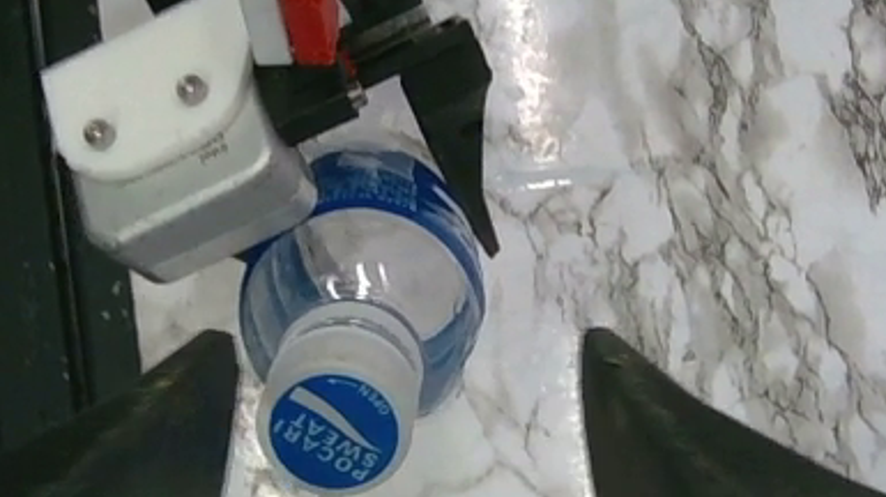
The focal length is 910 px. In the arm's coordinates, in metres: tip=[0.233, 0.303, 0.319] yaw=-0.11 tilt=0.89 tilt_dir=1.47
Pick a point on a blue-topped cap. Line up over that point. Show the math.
Blue-topped cap: at (337, 426)
Where the gripper would land: (416, 327)
Offset right in the picture ~ -0.014 m
Offset up in the picture ~ -0.016 m
Picture right, in the arm's axes = (cos(yaw), sin(yaw)) = (cos(-0.11), sin(-0.11)) = (0.994, -0.110)
Picture up, in the arm's axes = (-sin(yaw), cos(yaw)) = (0.110, 0.994)
Move = offset right * picture right + offset up * picture up = -0.014 * (0.994, -0.110) + (-0.016) * (0.110, 0.994) = (-0.016, -0.014) m
Goal = tip + move = (0.233, 0.303) + (-0.016, -0.014) = (0.217, 0.289) m
Distance to move = sqrt((-0.016)**2 + (-0.014)**2) = 0.021 m
Lined up to begin with (within 0.02 m)? 0.021 >= 0.02, so no
